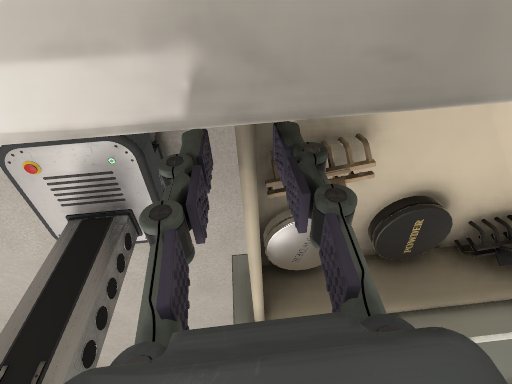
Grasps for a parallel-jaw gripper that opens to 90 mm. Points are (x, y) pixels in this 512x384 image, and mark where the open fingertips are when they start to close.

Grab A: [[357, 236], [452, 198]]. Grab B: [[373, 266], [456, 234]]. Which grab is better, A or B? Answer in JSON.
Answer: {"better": "A", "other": "slips"}

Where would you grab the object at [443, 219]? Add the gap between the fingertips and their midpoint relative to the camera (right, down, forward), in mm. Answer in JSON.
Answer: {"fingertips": [[359, 240], [452, 202]], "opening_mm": 88, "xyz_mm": [141, 28, 264]}

